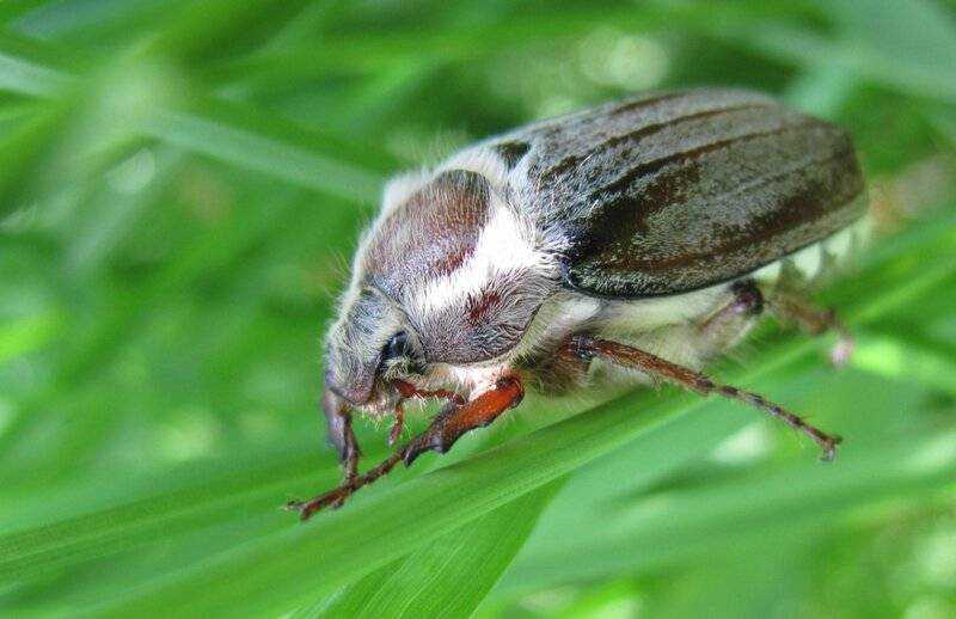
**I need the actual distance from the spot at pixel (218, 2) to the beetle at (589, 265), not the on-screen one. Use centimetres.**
1.9

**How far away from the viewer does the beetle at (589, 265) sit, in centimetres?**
5.5

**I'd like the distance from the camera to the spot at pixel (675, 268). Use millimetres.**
56

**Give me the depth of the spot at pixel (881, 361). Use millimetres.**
60

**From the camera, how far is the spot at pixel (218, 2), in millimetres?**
46

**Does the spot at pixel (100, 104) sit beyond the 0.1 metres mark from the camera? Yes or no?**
No.

